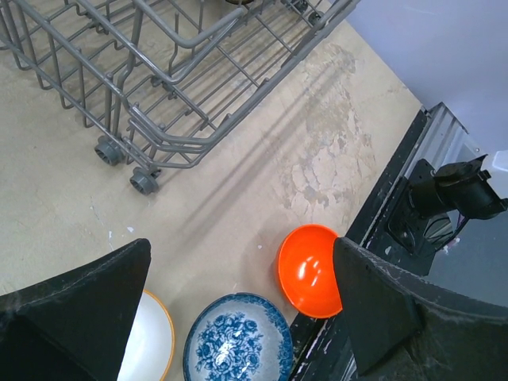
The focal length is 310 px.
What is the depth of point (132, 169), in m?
0.38
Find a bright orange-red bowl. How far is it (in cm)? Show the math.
Position in the image: (305, 274)
Edges: (305, 225), (310, 316)
Size in the image = sqrt((310 - 305)**2 + (316 - 225)**2) = 91 px
Physical size ~ 10.9 cm
Depth = focal length * physical size / size in the image = 310 * 10.9 / 91 = 37.1 cm
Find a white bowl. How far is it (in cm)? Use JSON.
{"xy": [151, 344], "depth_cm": 30.4}
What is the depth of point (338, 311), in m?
0.37
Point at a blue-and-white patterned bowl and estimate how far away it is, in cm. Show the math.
Position in the image: (239, 340)
Edges: (188, 336), (290, 336)
Size in the image = 290 - 188 = 102 px
Physical size ~ 11.1 cm
Depth = focal length * physical size / size in the image = 310 * 11.1 / 102 = 33.7 cm
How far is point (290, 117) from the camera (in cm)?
51.3
